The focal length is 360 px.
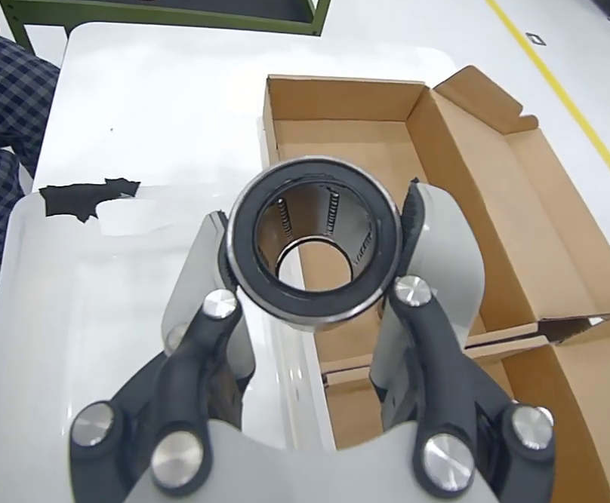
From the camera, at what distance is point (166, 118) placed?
1.425 ft

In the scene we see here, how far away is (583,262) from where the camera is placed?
1.531 ft

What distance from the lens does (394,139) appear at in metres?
0.48

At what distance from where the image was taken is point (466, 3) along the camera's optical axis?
6.782 ft

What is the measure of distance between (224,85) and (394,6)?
1.88 metres

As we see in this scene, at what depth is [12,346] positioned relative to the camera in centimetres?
23.9

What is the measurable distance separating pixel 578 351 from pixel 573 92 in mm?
2231

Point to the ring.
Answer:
(315, 243)

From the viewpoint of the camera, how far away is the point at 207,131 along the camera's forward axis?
436mm

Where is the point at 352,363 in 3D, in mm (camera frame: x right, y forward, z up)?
(34, 283, -86)

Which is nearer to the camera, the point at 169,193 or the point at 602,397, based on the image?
the point at 169,193

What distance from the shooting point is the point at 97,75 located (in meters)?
0.45

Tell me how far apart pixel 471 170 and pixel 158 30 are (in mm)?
474

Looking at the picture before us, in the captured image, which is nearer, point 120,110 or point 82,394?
point 82,394

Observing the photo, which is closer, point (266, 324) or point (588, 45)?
point (266, 324)

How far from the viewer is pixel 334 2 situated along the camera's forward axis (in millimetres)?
1705

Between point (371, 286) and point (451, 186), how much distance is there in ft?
1.18

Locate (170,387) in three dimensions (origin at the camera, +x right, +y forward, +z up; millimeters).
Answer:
(-27, 74, -26)
